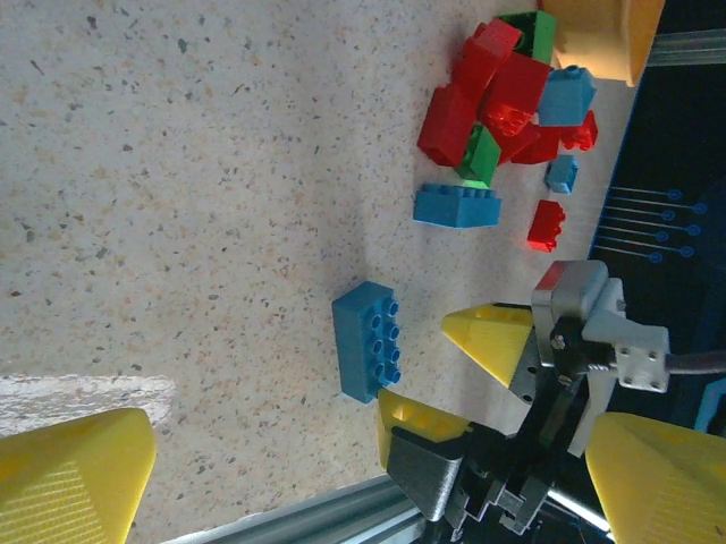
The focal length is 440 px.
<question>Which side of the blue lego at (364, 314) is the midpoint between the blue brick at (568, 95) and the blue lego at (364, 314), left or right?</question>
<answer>right</answer>
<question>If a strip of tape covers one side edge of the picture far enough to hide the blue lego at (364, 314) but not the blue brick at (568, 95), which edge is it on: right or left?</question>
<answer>left</answer>
